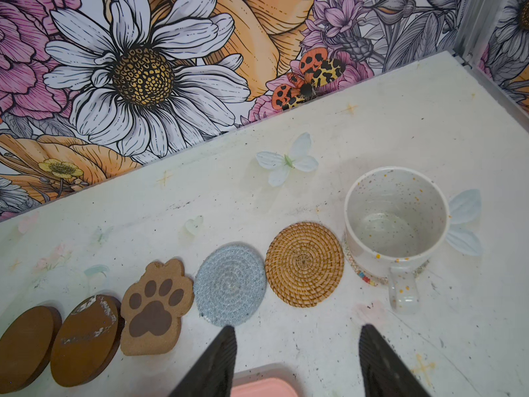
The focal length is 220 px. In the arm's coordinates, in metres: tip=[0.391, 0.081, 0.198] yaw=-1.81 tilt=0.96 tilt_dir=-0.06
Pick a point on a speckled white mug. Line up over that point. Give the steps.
Speckled white mug: at (395, 219)
Spot straight below the gripper: (337, 332)
Gap right in the image ≈ 0.083 m
Gap up in the image ≈ 0.119 m
Image right, in the arm's axes = (cos(yaw), sin(yaw)) = (cos(-1.81), sin(-1.81)) = (-0.237, -0.972)
Image up, in the arm's axes = (-sin(yaw), cos(yaw)) = (0.972, -0.237)
Move = gap right × image right + gap up × image up = 0.083 × (-0.237, -0.972) + 0.119 × (0.972, -0.237) = (0.096, -0.109) m
Goal = tip + move = (0.391, 0.081) + (0.096, -0.109) = (0.487, -0.028) m
Length of the move = √(0.096² + (-0.109)²) = 0.145 m
Lined up before the move (within 0.02 m)? 0.145 ≥ 0.02, so no
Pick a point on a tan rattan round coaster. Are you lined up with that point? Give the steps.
Tan rattan round coaster: at (303, 265)
Spot straight below the gripper: (337, 332)
Gap right in the image ≈ -0.040 m
Gap up in the image ≈ 0.074 m
Image right, in the arm's axes = (cos(yaw), sin(yaw)) = (cos(-1.81), sin(-1.81)) = (-0.237, -0.972)
Image up, in the arm's axes = (-sin(yaw), cos(yaw)) = (0.972, -0.237)
Move = gap right × image right + gap up × image up = -0.040 × (-0.237, -0.972) + 0.074 × (0.972, -0.237) = (0.081, 0.021) m
Goal = tip + move = (0.391, 0.081) + (0.081, 0.021) = (0.472, 0.102) m
Length of the move = √(0.081² + 0.021²) = 0.084 m
Lined up (within 0.02 m)? 0.084 ≥ 0.02, so no
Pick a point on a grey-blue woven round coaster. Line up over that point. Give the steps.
Grey-blue woven round coaster: at (229, 285)
Spot straight below the gripper: (337, 332)
Gap right in the image ≈ -0.142 m
Gap up in the image ≈ 0.051 m
Image right, in the arm's axes = (cos(yaw), sin(yaw)) = (cos(-1.81), sin(-1.81)) = (-0.237, -0.972)
Image up, in the arm's axes = (-sin(yaw), cos(yaw)) = (0.972, -0.237)
Move = gap right × image right + gap up × image up = -0.142 × (-0.237, -0.972) + 0.051 × (0.972, -0.237) = (0.083, 0.126) m
Goal = tip + move = (0.391, 0.081) + (0.083, 0.126) = (0.474, 0.207) m
Length of the move = √(0.083² + 0.126²) = 0.151 m
Lined up before the move (within 0.02 m)? 0.151 ≥ 0.02, so no
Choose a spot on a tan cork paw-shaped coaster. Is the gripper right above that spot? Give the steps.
Tan cork paw-shaped coaster: at (154, 305)
Spot straight below the gripper: (337, 332)
Gap right in the image ≈ -0.256 m
Gap up in the image ≈ 0.028 m
Image right, in the arm's axes = (cos(yaw), sin(yaw)) = (cos(-1.81), sin(-1.81)) = (-0.237, -0.972)
Image up, in the arm's axes = (-sin(yaw), cos(yaw)) = (0.972, -0.237)
Move = gap right × image right + gap up × image up = -0.256 × (-0.237, -0.972) + 0.028 × (0.972, -0.237) = (0.088, 0.242) m
Goal = tip + move = (0.391, 0.081) + (0.088, 0.242) = (0.479, 0.323) m
Length of the move = √(0.088² + 0.242²) = 0.258 m
Lined up (within 0.02 m)? 0.258 ≥ 0.02, so no
